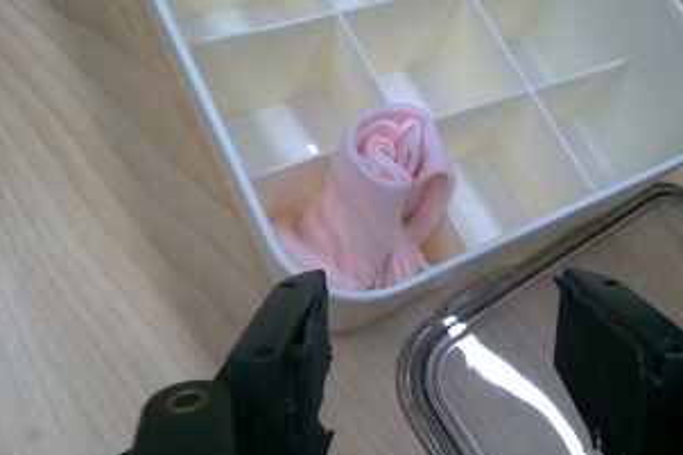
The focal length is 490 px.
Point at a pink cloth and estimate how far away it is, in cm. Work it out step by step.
Pixel: (358, 232)
Endpoints: (330, 163), (423, 239)
Size in pixels = sqrt((423 - 330)**2 + (239 - 163)**2) = 120 px
Actual size ~ 4.4 cm
Depth = focal length * actual size / size in pixels = 490 * 4.4 / 120 = 18.0 cm
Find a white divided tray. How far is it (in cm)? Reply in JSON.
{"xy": [577, 91], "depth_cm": 23.2}
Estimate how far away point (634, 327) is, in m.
0.076
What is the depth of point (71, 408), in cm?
17.3
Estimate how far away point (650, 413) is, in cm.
7.0
